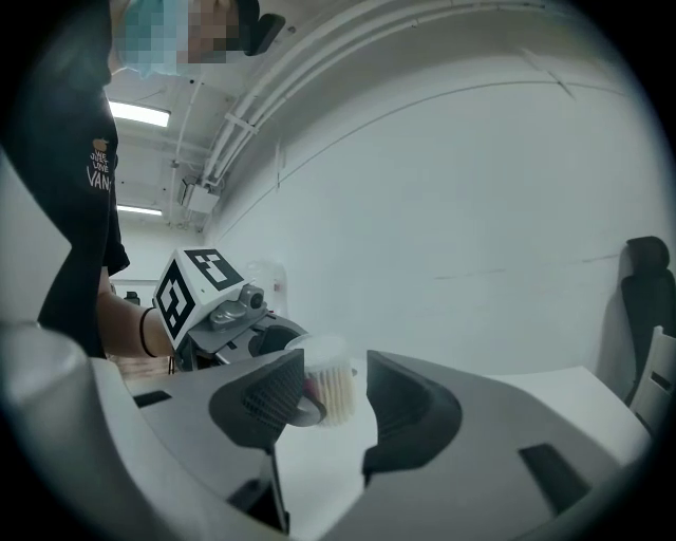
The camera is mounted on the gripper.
From this vantage point, how far off is the spot at <459, 367>? Answer: 539 millimetres
The spot at <263, 265> farther than the spot at <333, 294> by? Answer: 230 millimetres
Guess how far the spot at <437, 339> is from the lens. Answer: 615 millimetres
